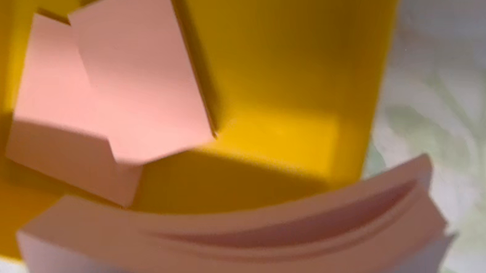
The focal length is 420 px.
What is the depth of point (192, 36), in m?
0.215
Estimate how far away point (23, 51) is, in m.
0.229
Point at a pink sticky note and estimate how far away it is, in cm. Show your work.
Pixel: (128, 34)
Edge pixels: (92, 87), (188, 57)
Apparent span = sqrt((188 - 92)^2 + (87 - 57)^2) = 101 px
True span: about 5.4 cm
Distance = focal length * true span / apparent span = 420 * 5.4 / 101 = 22.5 cm
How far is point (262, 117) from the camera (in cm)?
21.4
